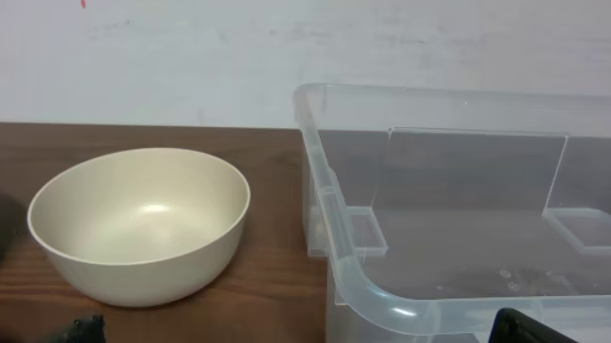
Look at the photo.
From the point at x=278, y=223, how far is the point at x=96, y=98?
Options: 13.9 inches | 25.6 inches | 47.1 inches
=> 13.9 inches
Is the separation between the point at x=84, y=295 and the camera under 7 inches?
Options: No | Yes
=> No
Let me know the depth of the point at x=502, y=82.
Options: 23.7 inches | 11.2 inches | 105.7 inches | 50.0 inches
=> 23.7 inches
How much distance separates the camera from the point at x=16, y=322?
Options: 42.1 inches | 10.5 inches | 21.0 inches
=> 10.5 inches
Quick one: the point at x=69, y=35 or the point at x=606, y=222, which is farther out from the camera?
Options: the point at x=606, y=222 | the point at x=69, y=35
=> the point at x=69, y=35
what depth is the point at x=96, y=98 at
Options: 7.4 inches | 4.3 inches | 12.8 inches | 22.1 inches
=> 22.1 inches
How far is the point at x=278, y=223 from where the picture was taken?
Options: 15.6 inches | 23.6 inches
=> 15.6 inches
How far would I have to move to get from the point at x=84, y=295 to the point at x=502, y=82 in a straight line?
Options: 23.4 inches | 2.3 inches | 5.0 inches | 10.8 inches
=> 23.4 inches
